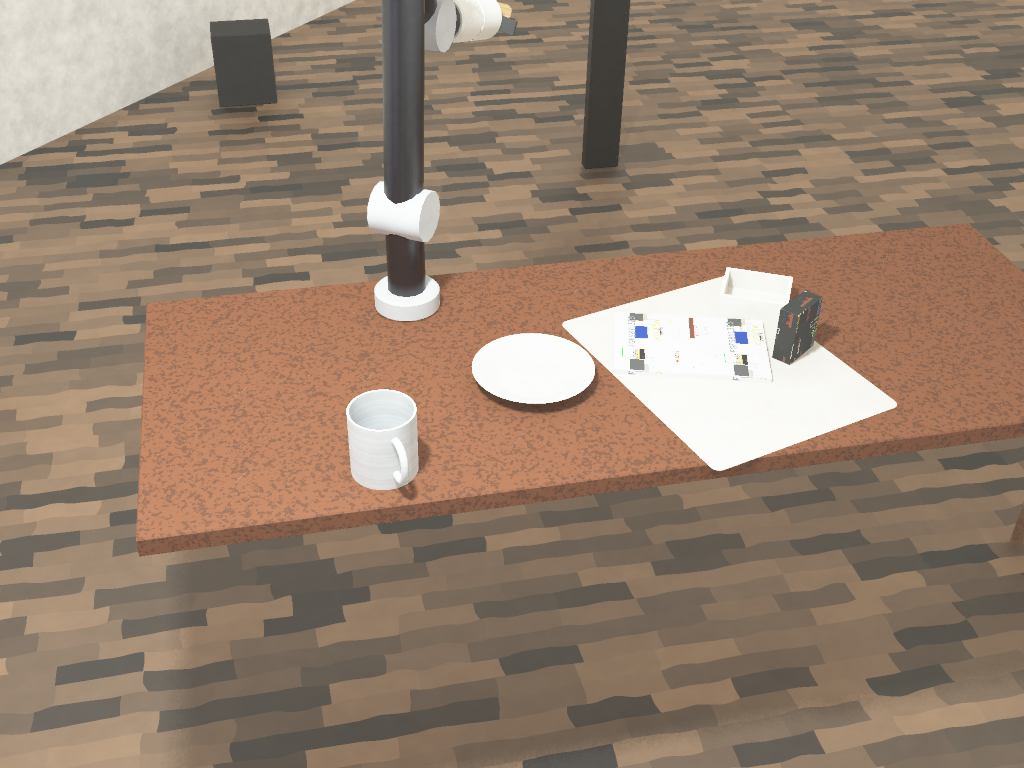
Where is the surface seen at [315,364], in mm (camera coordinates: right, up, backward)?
(-294, 29, -1790)

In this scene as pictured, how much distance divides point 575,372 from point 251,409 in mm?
471

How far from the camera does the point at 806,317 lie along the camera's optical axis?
1.784m

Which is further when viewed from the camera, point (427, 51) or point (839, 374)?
point (427, 51)

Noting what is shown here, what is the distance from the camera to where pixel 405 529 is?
2.607 m

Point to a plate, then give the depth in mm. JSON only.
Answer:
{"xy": [533, 368], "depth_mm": 1785}

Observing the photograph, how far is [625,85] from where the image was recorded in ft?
15.444

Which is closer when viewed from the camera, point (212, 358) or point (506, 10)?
point (212, 358)

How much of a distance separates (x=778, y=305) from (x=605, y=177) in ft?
7.308

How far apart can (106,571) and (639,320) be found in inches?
51.13

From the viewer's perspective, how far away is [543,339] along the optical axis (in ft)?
5.974

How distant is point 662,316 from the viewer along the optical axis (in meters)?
1.898

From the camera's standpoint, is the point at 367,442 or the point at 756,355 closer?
the point at 367,442

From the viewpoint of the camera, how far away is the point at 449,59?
16.087 ft

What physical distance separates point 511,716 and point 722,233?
1982 millimetres

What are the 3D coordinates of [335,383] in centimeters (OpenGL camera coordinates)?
(-25.8, 0.1, -175.2)

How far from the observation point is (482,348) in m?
1.792

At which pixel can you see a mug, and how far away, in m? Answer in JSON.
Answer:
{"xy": [386, 448], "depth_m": 1.521}

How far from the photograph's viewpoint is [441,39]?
1.798 metres
